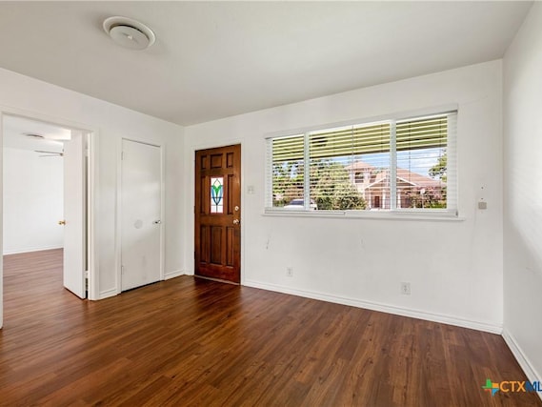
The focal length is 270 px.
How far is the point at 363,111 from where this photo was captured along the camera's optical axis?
3.23m

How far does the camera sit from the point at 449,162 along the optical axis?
2.85 m

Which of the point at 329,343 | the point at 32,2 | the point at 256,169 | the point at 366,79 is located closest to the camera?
the point at 32,2

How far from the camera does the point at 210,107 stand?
3.70 m

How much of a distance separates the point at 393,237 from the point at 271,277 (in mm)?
1680

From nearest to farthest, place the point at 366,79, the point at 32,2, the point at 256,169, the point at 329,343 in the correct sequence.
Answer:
the point at 32,2
the point at 329,343
the point at 366,79
the point at 256,169

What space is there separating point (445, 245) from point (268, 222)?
2067mm

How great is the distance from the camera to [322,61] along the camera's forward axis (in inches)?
101

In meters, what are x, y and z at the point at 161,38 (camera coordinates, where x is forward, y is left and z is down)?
(2.13, 0.87, -1.30)

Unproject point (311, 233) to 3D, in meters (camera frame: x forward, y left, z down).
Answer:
(3.54, -0.50, 0.38)

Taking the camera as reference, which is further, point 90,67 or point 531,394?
point 90,67

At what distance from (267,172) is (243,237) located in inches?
40.6

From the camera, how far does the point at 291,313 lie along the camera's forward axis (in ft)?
10.1

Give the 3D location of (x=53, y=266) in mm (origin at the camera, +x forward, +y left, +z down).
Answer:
(5111, 4192, 1213)

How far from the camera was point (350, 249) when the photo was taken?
330cm

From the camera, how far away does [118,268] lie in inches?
143

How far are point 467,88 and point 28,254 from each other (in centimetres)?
859

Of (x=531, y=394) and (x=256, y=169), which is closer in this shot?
(x=531, y=394)

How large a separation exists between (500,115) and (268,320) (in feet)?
9.69

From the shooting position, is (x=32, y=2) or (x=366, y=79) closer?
(x=32, y=2)

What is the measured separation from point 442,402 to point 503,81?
8.87ft

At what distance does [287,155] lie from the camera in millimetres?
3797

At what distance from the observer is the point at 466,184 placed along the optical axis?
274cm
